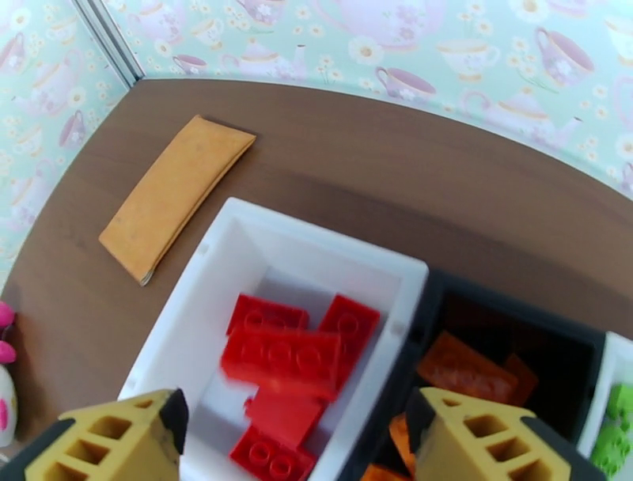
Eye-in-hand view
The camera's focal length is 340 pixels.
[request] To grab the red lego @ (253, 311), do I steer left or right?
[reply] left
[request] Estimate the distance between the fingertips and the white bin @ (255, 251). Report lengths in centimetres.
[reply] 14.2 cm
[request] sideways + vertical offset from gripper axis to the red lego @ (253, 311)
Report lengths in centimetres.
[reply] left: 3.6 cm, then down: 5.3 cm
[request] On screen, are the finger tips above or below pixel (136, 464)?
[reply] above
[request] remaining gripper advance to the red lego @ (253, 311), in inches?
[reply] 4.5 in
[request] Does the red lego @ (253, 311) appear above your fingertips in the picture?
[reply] yes
